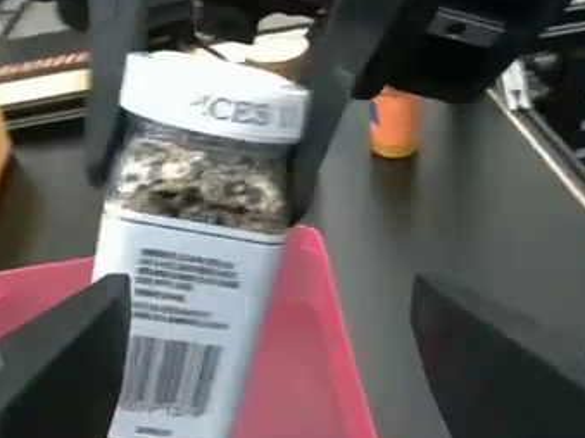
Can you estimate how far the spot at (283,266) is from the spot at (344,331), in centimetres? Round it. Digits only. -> 10
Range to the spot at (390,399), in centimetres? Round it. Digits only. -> 37
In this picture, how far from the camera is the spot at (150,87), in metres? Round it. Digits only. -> 0.11
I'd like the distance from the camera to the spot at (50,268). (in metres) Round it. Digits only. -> 0.39
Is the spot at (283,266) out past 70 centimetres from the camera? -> no
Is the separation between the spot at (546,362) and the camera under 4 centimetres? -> no
